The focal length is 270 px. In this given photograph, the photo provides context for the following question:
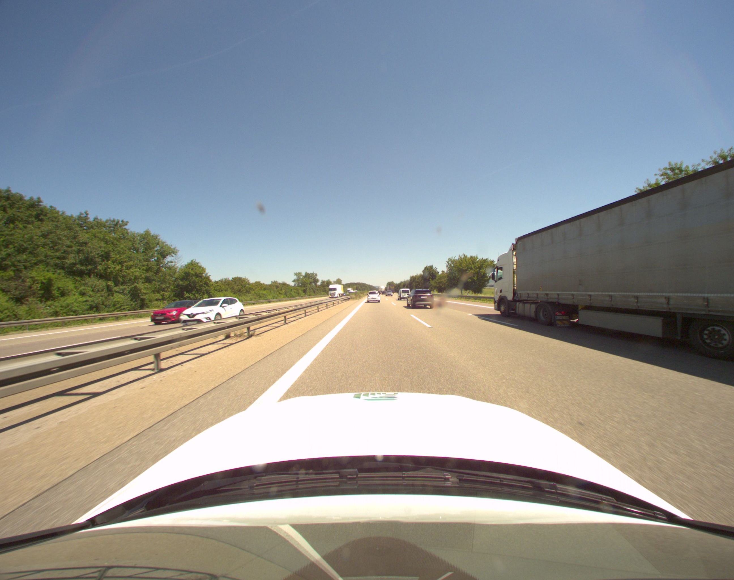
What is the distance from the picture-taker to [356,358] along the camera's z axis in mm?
6309

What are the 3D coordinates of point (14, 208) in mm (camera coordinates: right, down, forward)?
(-37421, -8283, 28705)

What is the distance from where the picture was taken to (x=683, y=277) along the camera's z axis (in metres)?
6.41

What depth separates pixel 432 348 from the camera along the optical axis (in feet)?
23.5

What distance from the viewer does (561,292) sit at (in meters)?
10.6

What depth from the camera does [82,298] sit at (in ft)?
79.9

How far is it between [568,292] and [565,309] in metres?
0.68

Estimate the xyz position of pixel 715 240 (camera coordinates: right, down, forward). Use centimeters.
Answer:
(723, -99, 578)

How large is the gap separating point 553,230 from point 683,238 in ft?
15.7

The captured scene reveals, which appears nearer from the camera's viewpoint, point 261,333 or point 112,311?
point 261,333

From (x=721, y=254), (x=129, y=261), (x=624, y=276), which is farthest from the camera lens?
(x=129, y=261)

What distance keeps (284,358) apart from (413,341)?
372 centimetres

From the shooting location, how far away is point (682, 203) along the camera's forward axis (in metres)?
6.37

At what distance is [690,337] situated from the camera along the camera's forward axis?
6308mm

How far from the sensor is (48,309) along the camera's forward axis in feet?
71.1

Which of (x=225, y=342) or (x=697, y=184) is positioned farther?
(x=225, y=342)

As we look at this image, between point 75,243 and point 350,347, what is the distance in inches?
1333

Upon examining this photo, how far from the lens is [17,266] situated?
2043cm

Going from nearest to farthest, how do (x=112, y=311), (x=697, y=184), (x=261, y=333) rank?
1. (x=697, y=184)
2. (x=261, y=333)
3. (x=112, y=311)

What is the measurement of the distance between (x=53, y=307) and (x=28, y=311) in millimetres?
2133

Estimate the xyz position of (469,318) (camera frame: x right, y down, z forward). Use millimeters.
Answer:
(5236, 1585, 14761)

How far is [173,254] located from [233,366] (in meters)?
55.9

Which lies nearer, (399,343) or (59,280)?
(399,343)
